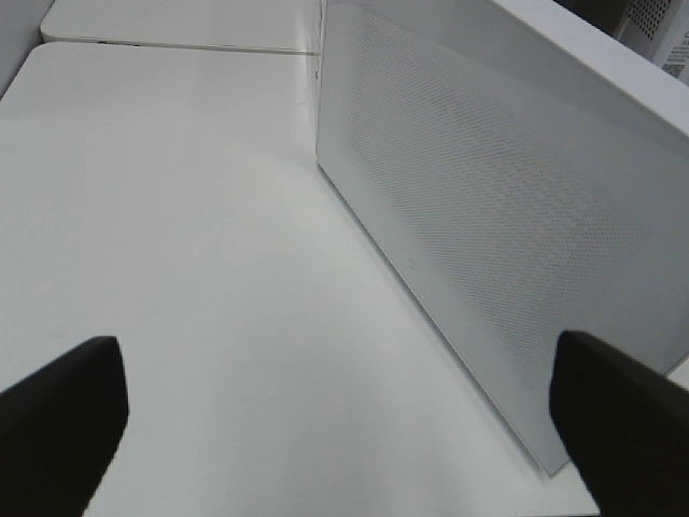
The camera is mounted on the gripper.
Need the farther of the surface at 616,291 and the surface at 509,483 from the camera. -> The surface at 509,483
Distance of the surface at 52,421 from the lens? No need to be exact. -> 9 cm
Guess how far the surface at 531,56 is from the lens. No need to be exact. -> 24 cm
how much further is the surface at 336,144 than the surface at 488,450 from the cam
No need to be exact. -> 12 cm
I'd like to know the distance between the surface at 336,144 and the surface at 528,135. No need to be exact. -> 23 cm
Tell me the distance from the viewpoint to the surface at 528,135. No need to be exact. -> 26 cm
